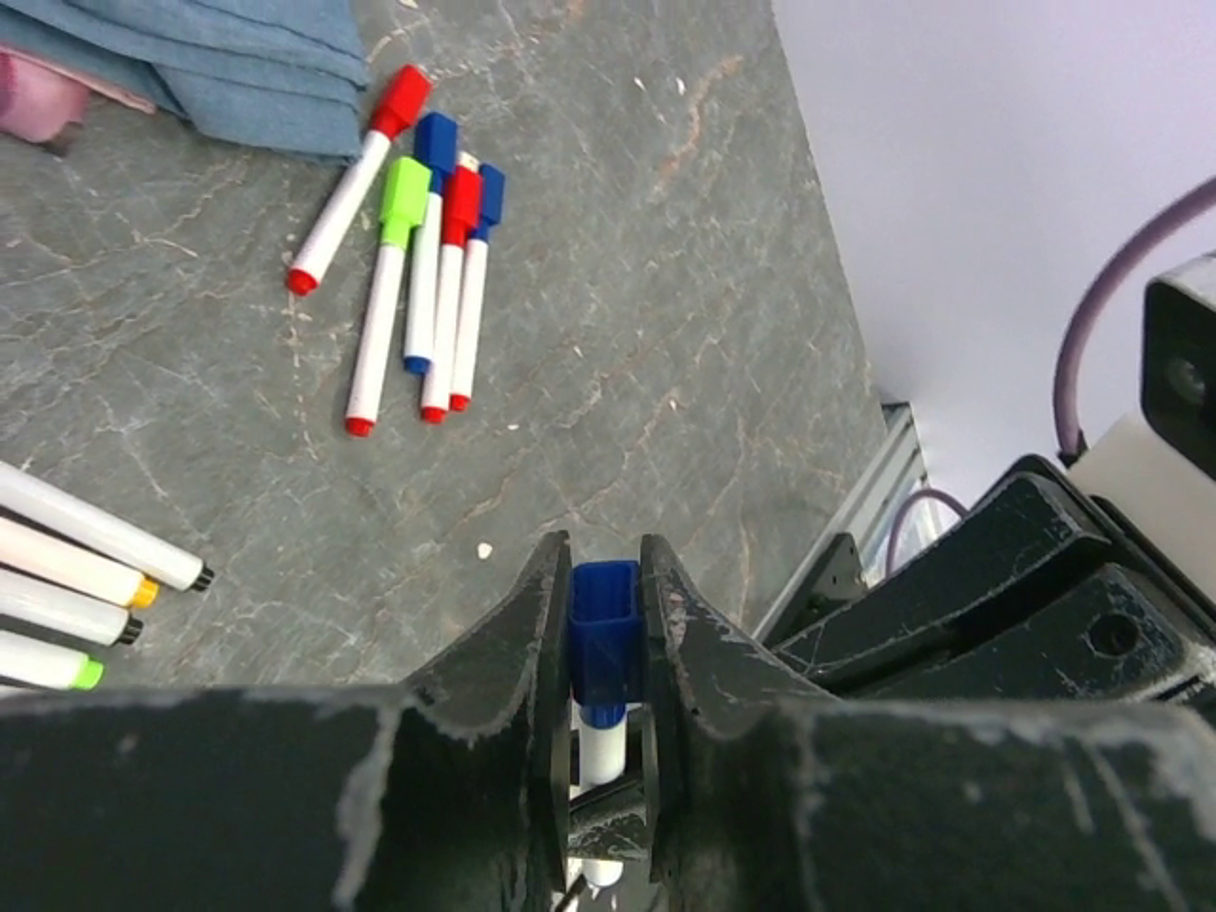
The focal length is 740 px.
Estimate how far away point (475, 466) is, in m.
0.301
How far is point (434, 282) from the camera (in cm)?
28.3
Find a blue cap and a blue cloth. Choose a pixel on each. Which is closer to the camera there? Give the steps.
Blue cap: at (437, 143), depth ≈ 28.8 cm
Blue cloth: at (268, 75), depth ≈ 21.9 cm
Comparison: 21.9 < 28.8
Closer to the camera: blue cloth
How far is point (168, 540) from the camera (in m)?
0.211
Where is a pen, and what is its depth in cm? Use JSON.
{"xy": [403, 99], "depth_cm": 27.6}
